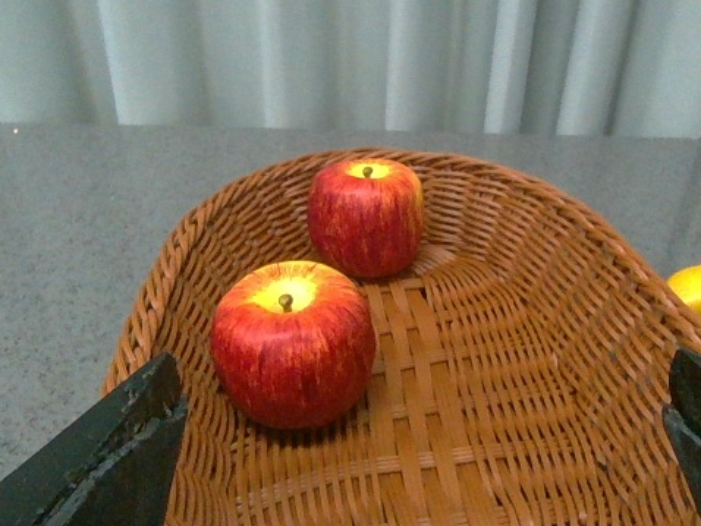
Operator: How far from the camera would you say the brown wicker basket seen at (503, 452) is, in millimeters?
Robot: It's roughly 255 millimeters from the lens.
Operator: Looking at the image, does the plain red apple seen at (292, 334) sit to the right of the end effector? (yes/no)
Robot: No.
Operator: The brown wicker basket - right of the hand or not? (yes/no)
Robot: Yes.
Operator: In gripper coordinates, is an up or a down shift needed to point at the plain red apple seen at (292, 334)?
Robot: It's down in the gripper's frame.
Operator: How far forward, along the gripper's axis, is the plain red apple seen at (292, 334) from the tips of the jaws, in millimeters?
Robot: I'd say 106 millimeters.
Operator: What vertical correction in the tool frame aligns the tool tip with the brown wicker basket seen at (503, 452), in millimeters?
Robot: Move 140 millimeters down.
